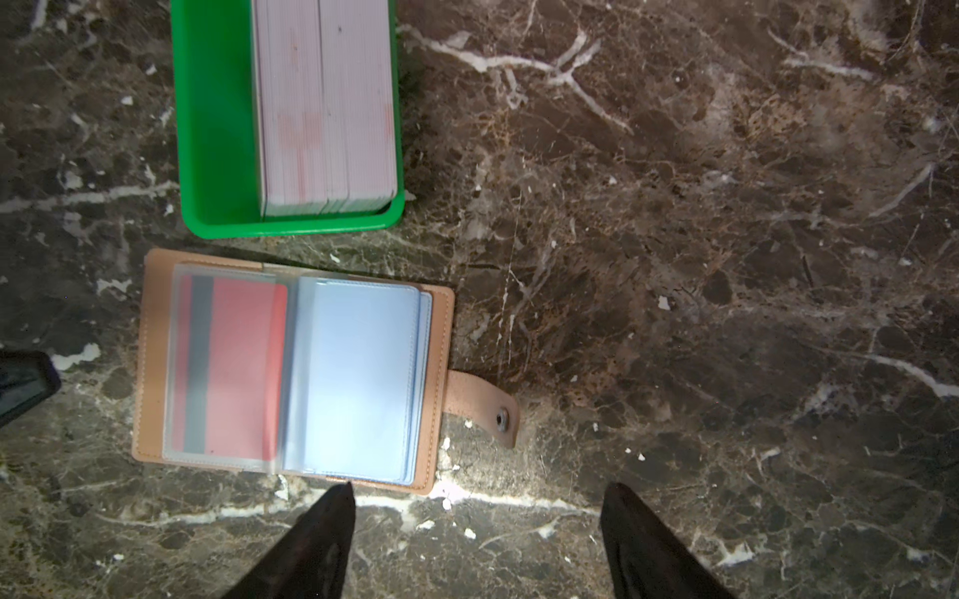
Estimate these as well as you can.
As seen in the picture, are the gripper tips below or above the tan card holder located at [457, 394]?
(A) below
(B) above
(A) below

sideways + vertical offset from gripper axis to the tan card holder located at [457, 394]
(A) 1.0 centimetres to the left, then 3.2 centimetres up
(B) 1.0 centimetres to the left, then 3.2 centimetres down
(B) 1.0 centimetres to the left, then 3.2 centimetres down

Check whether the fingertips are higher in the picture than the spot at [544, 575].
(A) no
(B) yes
(B) yes

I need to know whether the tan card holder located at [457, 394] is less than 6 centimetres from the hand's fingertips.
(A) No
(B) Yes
(A) No

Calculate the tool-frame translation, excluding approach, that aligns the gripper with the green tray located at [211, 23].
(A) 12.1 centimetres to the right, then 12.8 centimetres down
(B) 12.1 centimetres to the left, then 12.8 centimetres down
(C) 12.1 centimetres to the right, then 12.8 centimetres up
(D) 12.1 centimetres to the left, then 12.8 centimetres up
(D) 12.1 centimetres to the left, then 12.8 centimetres up

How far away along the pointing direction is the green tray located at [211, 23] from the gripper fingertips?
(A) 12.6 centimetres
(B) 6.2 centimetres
(A) 12.6 centimetres

